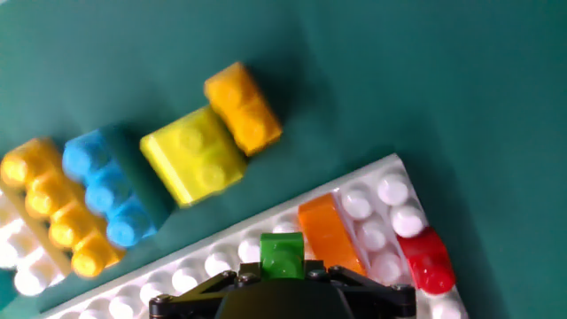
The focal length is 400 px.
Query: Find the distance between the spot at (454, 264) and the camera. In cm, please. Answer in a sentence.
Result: The distance from the camera to the spot at (454, 264) is 38.3 cm.
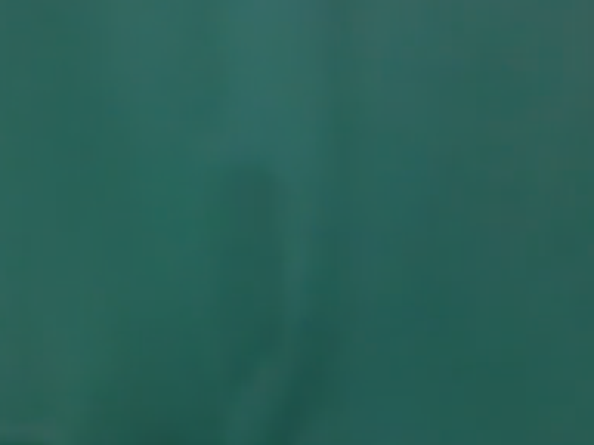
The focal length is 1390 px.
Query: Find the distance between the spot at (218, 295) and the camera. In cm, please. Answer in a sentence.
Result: The distance from the camera to the spot at (218, 295) is 31.5 cm.
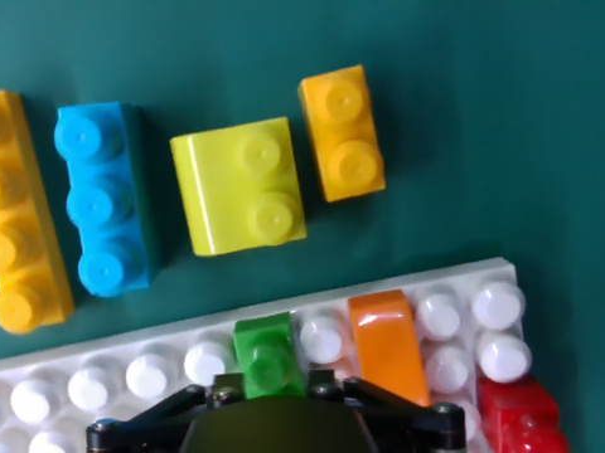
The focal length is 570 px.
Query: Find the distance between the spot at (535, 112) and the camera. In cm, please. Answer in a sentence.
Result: The distance from the camera to the spot at (535, 112) is 33.4 cm.
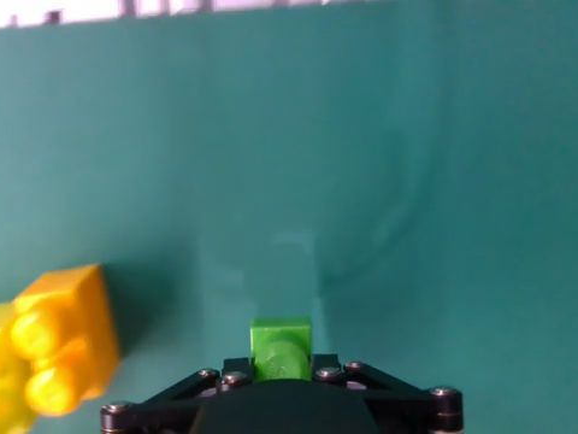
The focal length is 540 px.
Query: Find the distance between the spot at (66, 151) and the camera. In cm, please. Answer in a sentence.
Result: The distance from the camera to the spot at (66, 151) is 30.2 cm.
